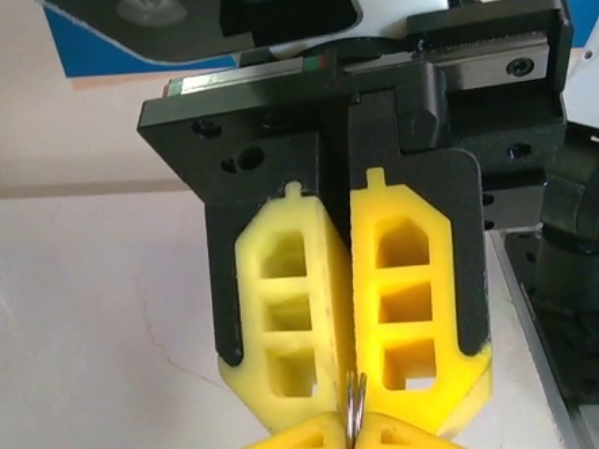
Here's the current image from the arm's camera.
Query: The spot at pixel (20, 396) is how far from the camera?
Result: Approximately 39.4 centimetres.
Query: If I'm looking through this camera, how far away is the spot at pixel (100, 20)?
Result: Approximately 8.3 centimetres.
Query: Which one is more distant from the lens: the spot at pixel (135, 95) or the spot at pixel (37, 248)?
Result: The spot at pixel (135, 95).
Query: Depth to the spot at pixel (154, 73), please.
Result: Approximately 67.7 centimetres.
